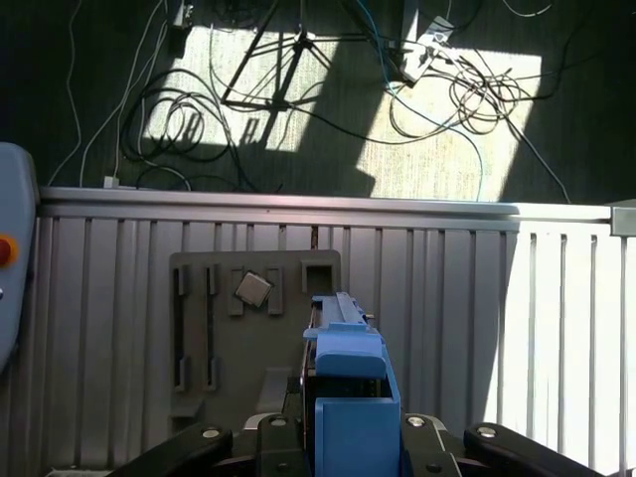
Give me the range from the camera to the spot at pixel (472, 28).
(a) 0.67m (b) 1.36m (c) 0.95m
b
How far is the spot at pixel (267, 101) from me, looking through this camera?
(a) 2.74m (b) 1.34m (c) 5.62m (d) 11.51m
b
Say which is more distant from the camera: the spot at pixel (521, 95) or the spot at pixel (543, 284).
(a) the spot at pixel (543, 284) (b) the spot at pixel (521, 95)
b
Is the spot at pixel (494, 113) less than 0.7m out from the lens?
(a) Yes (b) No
b
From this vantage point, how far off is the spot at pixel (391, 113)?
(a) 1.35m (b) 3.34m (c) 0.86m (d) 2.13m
a
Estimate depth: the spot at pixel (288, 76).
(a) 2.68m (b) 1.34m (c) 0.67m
b
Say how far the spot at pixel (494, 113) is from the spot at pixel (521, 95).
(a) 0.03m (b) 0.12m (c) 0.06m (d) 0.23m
b
